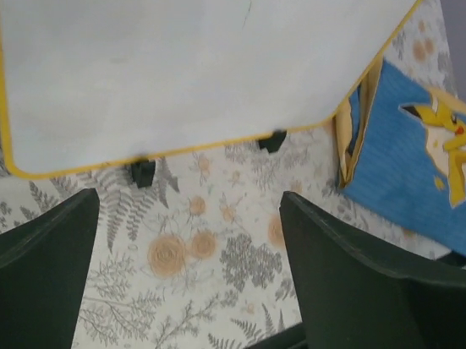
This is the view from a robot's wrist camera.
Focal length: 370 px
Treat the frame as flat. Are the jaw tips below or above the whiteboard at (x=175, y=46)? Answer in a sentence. The jaw tips appear below the whiteboard at (x=175, y=46) in the frame.
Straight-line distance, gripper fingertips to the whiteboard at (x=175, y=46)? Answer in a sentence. From the fingertips, the distance to the whiteboard at (x=175, y=46) comes to 0.125 metres.
